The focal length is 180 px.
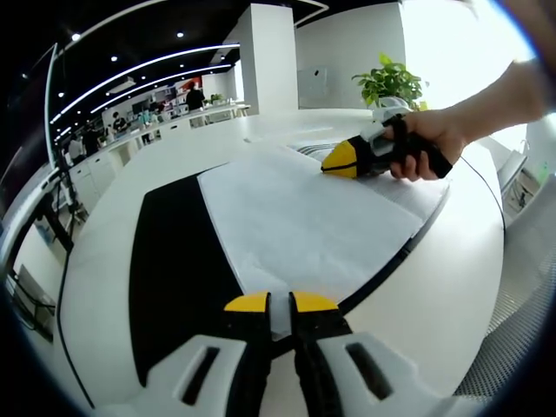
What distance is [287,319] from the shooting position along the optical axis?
4.12 inches

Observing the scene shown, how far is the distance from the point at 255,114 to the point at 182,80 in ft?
16.16

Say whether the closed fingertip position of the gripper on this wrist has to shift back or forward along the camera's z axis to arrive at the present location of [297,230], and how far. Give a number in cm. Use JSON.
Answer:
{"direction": "forward", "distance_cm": 5.7}

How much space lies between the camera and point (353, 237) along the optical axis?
15.6 centimetres

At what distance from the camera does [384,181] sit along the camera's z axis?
0.735 ft

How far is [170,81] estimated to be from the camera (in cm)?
447.2

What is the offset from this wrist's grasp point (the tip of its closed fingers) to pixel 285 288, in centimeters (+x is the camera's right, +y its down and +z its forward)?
(0.0, 0.0, 0.9)

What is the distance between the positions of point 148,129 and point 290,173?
279.7 centimetres

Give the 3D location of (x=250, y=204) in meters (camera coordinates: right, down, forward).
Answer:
(-0.035, -0.005, 0.215)

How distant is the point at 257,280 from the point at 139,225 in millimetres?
193

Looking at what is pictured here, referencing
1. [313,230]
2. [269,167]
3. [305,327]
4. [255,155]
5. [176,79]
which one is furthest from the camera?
[176,79]

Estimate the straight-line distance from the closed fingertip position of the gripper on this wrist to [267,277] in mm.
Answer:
24

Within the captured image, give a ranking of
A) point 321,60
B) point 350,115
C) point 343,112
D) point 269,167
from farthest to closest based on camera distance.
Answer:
1. point 321,60
2. point 343,112
3. point 350,115
4. point 269,167

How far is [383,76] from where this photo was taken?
589 millimetres

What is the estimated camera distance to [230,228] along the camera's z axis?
0.18m

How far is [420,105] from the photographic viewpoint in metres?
0.59

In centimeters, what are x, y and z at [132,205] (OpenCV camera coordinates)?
(-26.4, -0.5, 24.8)

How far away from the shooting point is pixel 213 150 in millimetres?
429

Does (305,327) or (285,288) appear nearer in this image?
(305,327)

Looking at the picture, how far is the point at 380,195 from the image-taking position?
20.1cm

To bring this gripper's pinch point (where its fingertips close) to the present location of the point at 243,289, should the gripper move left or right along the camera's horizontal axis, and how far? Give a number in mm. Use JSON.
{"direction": "left", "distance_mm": 31}

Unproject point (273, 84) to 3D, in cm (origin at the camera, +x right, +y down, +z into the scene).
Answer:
(-11.4, -192.2, 237.3)

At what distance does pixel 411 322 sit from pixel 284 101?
313.2 cm

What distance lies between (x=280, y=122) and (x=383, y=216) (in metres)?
0.61

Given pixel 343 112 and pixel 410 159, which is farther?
pixel 343 112

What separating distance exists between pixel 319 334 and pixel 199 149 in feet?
1.69

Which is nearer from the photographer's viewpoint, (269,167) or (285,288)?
(285,288)
